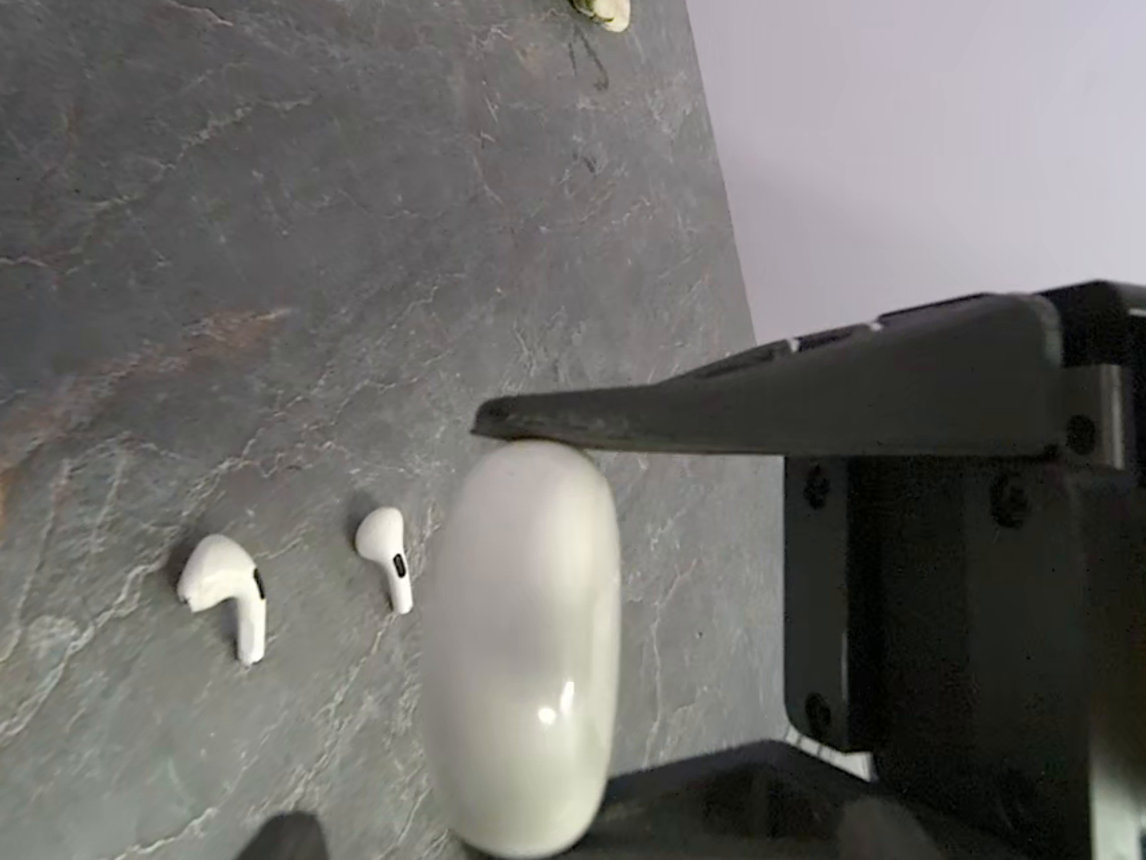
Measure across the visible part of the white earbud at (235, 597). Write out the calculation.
Real size ≈ 2.5 cm
Edge pixels: (193, 553), (264, 628)
Size in pixels = √((264 - 193)² + (628 - 553)²) = 103 px
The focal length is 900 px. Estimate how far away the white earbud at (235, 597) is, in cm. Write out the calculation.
Depth = focal length × real size / size in pixels = 900 × 2.5 / 103 = 21.8 cm
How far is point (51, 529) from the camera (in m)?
0.19
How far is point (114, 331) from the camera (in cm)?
20.8
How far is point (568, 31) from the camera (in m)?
0.48
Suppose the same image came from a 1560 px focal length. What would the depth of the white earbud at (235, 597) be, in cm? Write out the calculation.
Depth = focal length × real size / size in pixels = 1560 × 2.5 / 103 = 37.9 cm
